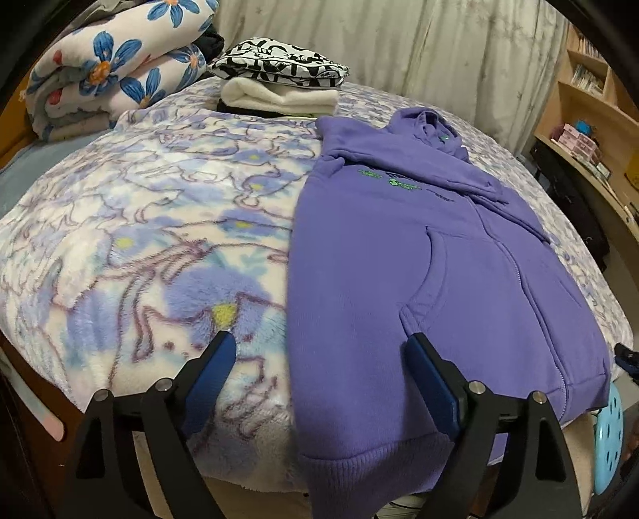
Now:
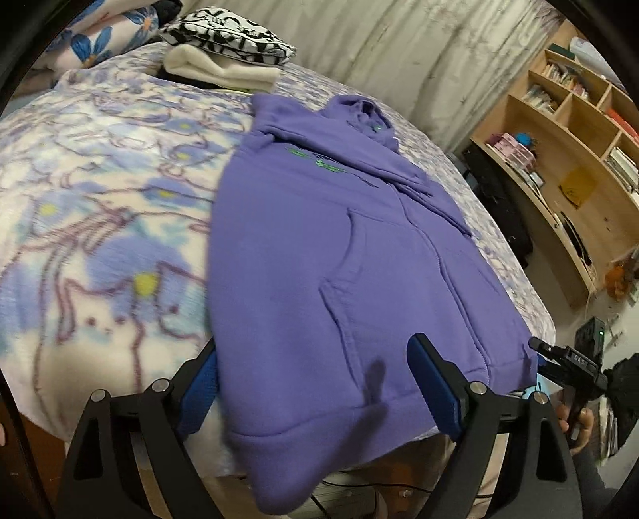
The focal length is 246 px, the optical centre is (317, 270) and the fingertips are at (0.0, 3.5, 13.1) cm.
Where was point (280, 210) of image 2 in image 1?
[357, 235]
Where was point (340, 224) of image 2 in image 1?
[418, 245]
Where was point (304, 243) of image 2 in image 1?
[383, 268]
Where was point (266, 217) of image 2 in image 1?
[343, 243]
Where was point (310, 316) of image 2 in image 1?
[388, 342]
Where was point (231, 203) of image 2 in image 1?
[308, 231]
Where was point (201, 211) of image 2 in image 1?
[278, 240]
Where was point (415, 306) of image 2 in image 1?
[496, 325]
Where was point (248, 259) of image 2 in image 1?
[327, 287]
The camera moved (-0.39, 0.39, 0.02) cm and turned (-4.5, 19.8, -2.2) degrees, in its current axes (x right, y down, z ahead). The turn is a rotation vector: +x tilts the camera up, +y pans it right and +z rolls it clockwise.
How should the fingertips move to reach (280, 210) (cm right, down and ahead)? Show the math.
Same point in image 1: (357, 235)
Lens distortion: small
With the camera's turn undone = (357, 235) rotated by (4.5, -19.8, 2.2) degrees = (273, 215)
Shift in x = 273 - 280 = -7 px, too small to triangulate
Estimated depth: about 18.6 cm
Right of the camera: about -2.9 cm
Down from the camera: about -4.7 cm
From the fingertips = (right, down, depth) - fingertips = (-2.9, -4.7, 18.6) - (0.0, 3.5, 13.1) = (-2.9, -8.2, 5.5) cm
Between the fingers? no
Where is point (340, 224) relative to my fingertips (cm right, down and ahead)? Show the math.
Same point in image 1: (418, 245)
Lens distortion: too large to triangulate
Estimated depth: about 21.5 cm
Right of the camera = (x - centre x) * depth / focal length = (340 - 317) * 21.5 / 246 = 2.0 cm
Down from the camera = (y - centre y) * depth / focal length = (224 - 270) * 21.5 / 246 = -4.0 cm
From the fingertips = (right, down, depth) - fingertips = (2.0, -4.0, 21.5) - (0.0, 3.5, 13.1) = (2.0, -7.5, 8.4) cm
Between the fingers? no
